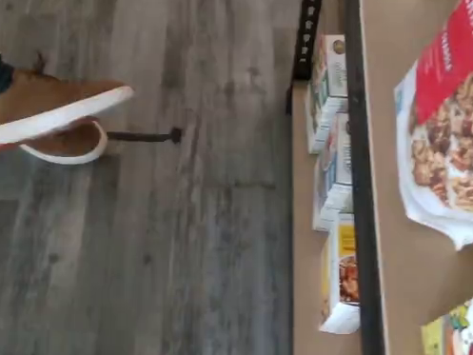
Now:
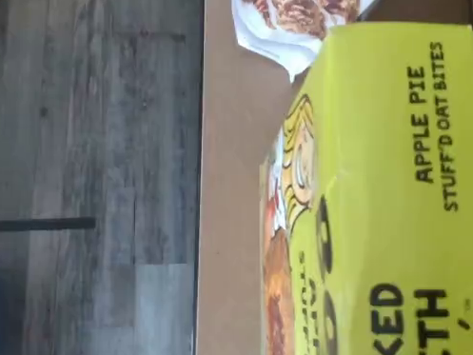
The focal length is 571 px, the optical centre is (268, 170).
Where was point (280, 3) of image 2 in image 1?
[461, 190]
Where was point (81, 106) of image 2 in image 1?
[181, 252]
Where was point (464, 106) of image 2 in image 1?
out of view
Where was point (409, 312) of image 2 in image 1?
out of view
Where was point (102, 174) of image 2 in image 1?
[199, 319]
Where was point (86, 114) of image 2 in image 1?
[185, 260]
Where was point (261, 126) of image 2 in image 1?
[435, 290]
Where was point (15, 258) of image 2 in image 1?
out of view
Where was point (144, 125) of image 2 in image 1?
[238, 270]
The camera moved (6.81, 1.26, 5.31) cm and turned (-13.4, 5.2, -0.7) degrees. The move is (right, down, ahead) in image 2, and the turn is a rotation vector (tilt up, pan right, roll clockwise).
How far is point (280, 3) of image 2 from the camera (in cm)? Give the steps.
Same point in image 1: (461, 190)
Lens distortion: small
With the camera's turn undone = (461, 190) rotated by (13.4, -5.2, 0.7) degrees = (408, 58)
Shift in x = 408 - 280 = 128 px
Pixels from centre = 408 - 268 = 140 px
Depth = (focal length × move right - pixels from centre × move ahead) / shift = (571 × 6.81 - 140 × 5.31) / 128 = (3888.51 - 743.4) / 128 = 3145.11 / 128 = 24.6 cm
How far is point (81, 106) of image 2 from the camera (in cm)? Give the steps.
Same point in image 1: (181, 252)
Lens distortion: small
With the camera's turn undone = (181, 252) rotated by (13.4, -5.2, 0.7) degrees = (127, 117)
Shift in x = 127 - 81 = 46 px
Pixels from centre = 127 - 268 = -141 px
Depth = (focal length × move right - pixels from centre × move ahead) / shift = (571 × 6.81 - (-141) × 5.31) / 46 = (3888.51 - (-748.71)) / 46 = 4637.22 / 46 = 100.8 cm
